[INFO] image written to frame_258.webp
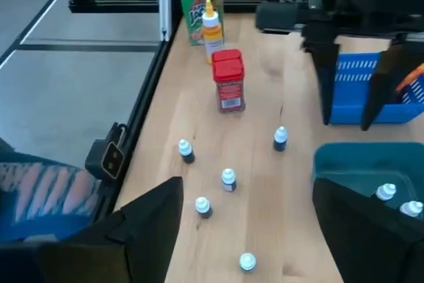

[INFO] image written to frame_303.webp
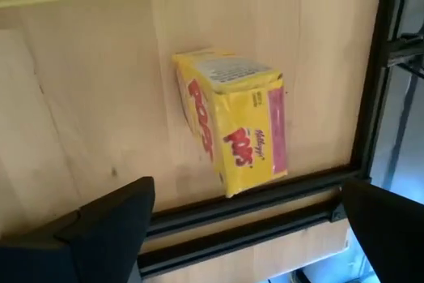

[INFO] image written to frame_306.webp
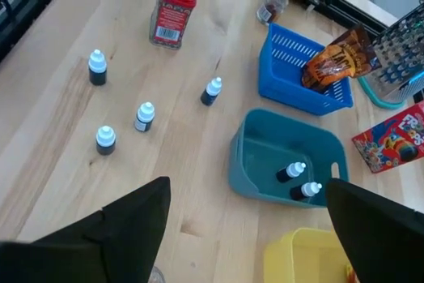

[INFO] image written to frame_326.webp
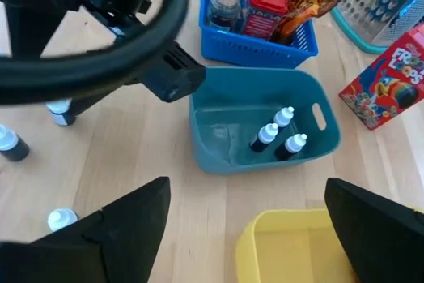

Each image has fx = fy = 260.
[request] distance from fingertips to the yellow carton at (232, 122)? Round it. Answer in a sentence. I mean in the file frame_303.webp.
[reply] The yellow carton at (232, 122) lies roughly 4 centimetres from the fingertips.
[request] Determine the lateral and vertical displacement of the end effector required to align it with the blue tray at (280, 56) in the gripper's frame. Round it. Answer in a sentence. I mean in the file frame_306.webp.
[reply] Before approaching the blue tray at (280, 56), the arm must first move 8 centimetres to the right and 4 centimetres up.
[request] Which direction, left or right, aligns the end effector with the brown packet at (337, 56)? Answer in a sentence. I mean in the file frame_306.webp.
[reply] The side of the gripper that the brown packet at (337, 56) is on is the right.
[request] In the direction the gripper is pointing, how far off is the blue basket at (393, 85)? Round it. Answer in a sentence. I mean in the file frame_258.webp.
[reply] The blue basket at (393, 85) lies ahead of the gripper tips, along the gripper axis, by 13 centimetres.
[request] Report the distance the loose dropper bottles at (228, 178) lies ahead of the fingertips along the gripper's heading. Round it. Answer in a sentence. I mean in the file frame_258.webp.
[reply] Looking down the gripper's axis, the fingertips are behind the loose dropper bottles at (228, 178) by 21 centimetres.
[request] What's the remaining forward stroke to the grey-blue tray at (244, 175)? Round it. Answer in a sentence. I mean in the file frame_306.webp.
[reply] Measured along the approach axis, the fingertips are short of the grey-blue tray at (244, 175) by 16 centimetres.
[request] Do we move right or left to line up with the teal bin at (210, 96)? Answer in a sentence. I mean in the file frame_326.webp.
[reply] To center on the teal bin at (210, 96), the arm must translate left.
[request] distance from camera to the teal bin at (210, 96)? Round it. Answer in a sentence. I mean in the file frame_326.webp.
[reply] By my estimate, the teal bin at (210, 96) is 30 centimetres from the camera.
